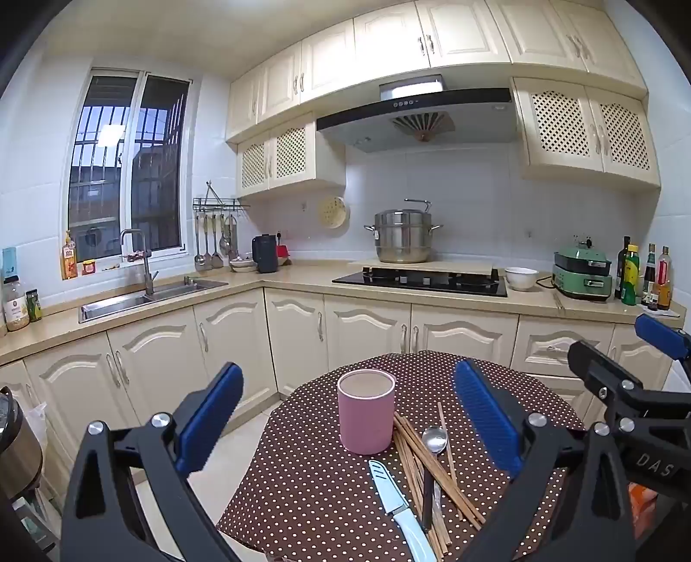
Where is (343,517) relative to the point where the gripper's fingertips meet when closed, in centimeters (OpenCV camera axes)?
(-0.5, 23.2, 9.5)

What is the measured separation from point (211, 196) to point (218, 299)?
2.873ft

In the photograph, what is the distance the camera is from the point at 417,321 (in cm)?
96.5

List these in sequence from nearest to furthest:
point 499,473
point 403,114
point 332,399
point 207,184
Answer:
point 499,473 < point 332,399 < point 403,114 < point 207,184

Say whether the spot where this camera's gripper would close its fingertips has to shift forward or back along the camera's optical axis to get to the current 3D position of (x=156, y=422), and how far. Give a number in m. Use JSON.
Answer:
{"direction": "back", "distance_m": 0.068}

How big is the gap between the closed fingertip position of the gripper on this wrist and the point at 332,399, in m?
0.398

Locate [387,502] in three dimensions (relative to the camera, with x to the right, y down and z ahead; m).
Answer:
(0.048, 0.258, 0.244)

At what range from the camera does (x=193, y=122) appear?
1336 millimetres

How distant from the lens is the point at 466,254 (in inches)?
52.32

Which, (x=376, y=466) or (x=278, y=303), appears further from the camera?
(x=278, y=303)

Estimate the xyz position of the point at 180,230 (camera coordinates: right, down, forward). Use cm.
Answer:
(-110.2, -38.9, 147.7)

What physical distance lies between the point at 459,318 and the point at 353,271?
702 millimetres

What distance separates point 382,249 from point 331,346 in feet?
1.659

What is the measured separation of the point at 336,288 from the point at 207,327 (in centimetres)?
61.6

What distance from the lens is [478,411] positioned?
0.285 feet

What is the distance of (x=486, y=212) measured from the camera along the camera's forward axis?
4.010 ft

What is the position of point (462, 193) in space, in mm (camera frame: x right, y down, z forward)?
(616, -516, 1269)

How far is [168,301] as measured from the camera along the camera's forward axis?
3.049ft

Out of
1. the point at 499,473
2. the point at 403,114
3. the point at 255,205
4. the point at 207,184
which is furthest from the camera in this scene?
the point at 255,205

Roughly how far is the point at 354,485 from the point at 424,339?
74.4 cm

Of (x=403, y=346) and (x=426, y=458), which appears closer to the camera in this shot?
(x=426, y=458)

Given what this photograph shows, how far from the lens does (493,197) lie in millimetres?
1180

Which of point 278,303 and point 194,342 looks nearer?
point 194,342

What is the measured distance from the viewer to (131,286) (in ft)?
3.759

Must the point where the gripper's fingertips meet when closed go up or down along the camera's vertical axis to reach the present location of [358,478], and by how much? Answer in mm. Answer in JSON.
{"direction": "down", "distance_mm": 219}

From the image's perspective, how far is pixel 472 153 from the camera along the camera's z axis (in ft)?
3.871

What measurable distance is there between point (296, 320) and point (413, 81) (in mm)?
1295
